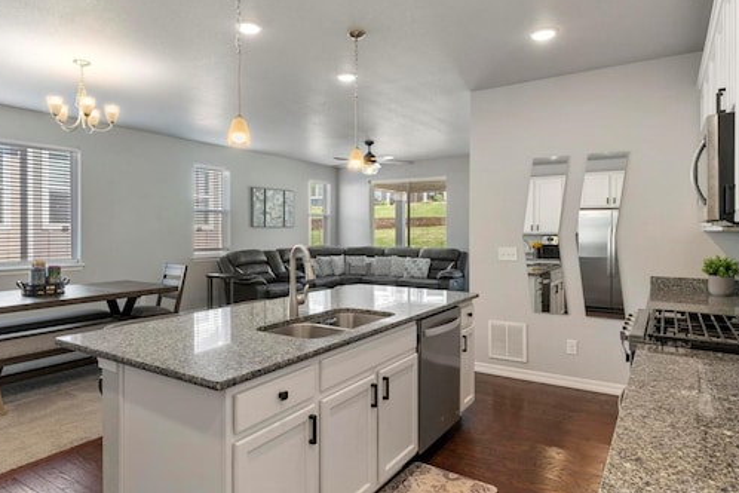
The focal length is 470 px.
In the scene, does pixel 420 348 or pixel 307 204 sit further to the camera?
pixel 307 204

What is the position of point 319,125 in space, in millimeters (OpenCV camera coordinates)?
(-645, -1556, 6019)

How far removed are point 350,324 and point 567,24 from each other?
2326 millimetres

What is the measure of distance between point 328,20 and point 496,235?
7.84 feet

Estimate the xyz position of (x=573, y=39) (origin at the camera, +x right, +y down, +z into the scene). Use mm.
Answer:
(1394, -1420, 3246)

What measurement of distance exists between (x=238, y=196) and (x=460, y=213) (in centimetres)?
406

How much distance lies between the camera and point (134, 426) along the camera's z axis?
170cm

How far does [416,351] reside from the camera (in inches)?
103

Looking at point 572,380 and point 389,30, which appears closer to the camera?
point 389,30

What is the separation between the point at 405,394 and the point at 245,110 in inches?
154

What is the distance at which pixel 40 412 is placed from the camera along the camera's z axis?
3.36 metres

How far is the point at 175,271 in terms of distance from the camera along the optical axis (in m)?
5.37

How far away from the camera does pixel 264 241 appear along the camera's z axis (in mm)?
8344

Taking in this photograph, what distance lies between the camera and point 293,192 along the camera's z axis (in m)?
8.93

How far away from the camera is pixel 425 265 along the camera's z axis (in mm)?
8167

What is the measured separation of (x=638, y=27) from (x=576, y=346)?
2.45m

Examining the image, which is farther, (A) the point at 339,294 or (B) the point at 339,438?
(A) the point at 339,294

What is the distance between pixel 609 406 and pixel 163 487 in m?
3.23

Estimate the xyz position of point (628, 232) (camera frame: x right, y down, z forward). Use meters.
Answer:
(2.04, -0.11, 3.78)

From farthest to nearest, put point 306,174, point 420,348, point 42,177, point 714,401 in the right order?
point 306,174
point 42,177
point 420,348
point 714,401

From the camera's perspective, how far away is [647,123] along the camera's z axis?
3693mm

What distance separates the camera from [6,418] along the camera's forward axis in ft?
10.7

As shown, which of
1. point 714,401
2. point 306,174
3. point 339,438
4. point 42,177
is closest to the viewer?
point 714,401
